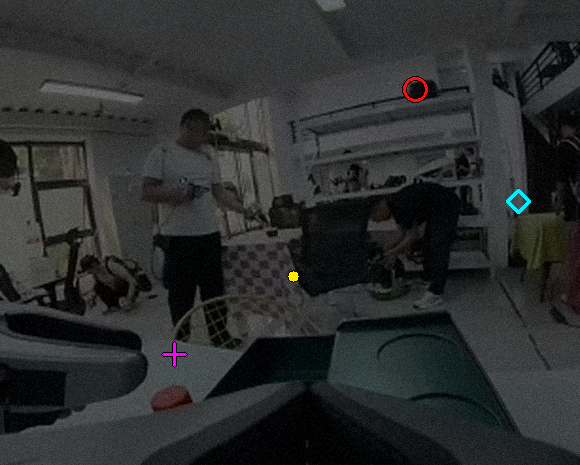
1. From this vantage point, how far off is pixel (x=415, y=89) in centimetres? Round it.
264 cm
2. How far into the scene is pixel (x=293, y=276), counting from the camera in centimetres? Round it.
187 cm
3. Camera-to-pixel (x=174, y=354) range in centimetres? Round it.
47 cm
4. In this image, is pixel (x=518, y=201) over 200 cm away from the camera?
yes
